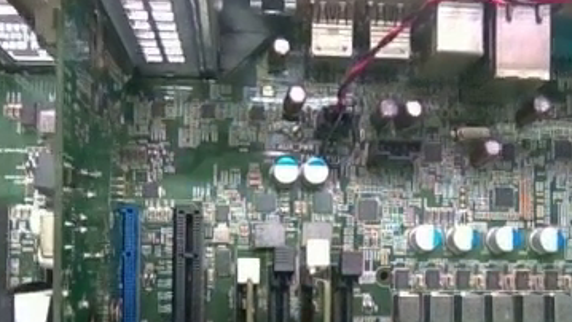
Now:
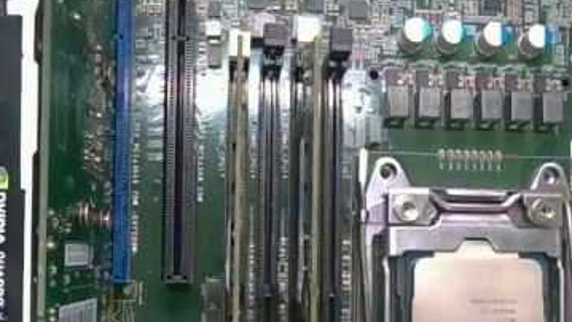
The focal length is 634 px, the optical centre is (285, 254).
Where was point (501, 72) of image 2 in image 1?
[512, 269]
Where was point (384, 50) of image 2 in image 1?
[394, 250]
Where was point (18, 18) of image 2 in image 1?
out of view
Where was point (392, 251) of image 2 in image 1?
out of view
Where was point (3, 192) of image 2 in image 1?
out of view
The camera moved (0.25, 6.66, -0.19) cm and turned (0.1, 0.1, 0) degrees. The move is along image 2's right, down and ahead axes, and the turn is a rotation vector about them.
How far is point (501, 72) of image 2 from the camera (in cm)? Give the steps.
Match in image 1: (512, 269)
Lens distortion: small
With the camera's turn undone = (512, 269) rotated by (-0.1, -0.1, 0) degrees = (511, 270)
Disparity in y = 270 - 72 = 198 px
Pixels from centre = 270 - 254 = 16 px
Depth = (focal length · move down - pixels from centre · move ahead) / disparity = (634 · 6.66 - 16 · (-0.19)) / 198 = (4222.44 - (-3.04)) / 198 = 4225.48 / 198 = 21.3 cm
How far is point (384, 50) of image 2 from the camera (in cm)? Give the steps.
Match in image 1: (394, 250)
Lens distortion: small
With the camera's turn undone = (394, 250) rotated by (-0.1, -0.1, 0) degrees = (393, 251)
Disparity in y = 251 - 50 = 201 px
Pixels from centre = 251 - 254 = -3 px
Depth = (focal length · move down - pixels from centre · move ahead) / disparity = (634 · 6.66 - (-3) · (-0.19)) / 201 = (4222.44 - 0.57) / 201 = 4221.87 / 201 = 21.0 cm
